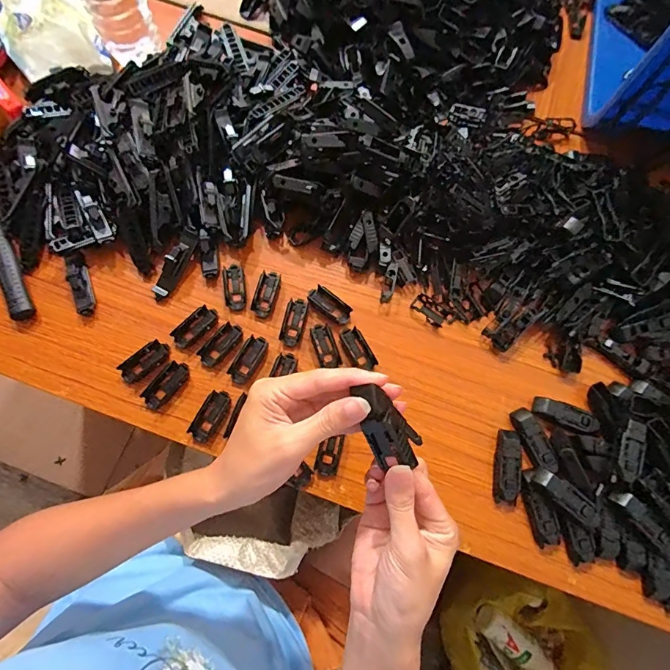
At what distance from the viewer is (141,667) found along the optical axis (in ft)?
0.893

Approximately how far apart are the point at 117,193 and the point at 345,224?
237 millimetres

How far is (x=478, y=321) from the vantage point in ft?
1.447

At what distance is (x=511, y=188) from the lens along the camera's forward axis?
42.7 centimetres

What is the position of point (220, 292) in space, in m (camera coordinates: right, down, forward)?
(-0.121, -0.045, 0.437)

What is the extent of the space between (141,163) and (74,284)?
14.2 centimetres

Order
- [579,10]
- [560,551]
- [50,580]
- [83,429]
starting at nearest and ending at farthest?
[50,580] < [560,551] < [579,10] < [83,429]

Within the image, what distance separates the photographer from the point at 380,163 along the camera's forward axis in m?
0.422

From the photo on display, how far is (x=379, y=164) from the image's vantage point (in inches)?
16.60

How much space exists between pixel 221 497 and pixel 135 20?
0.535 meters

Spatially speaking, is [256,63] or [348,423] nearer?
[348,423]

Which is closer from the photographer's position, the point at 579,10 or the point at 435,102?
the point at 435,102

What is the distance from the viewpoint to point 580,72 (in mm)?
548

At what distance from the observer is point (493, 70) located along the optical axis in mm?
506

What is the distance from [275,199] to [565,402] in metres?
0.367

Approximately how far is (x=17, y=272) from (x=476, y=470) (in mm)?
505

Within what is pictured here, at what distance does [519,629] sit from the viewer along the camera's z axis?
0.697 m

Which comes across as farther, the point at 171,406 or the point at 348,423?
the point at 171,406

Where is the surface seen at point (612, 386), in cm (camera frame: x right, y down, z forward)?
(28.3, 5.3, 42.1)

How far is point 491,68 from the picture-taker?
1.655 ft

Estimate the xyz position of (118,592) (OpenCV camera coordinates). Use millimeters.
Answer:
(-207, 246, 394)

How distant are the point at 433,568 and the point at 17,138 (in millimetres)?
576

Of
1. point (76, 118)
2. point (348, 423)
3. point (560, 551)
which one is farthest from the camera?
point (76, 118)
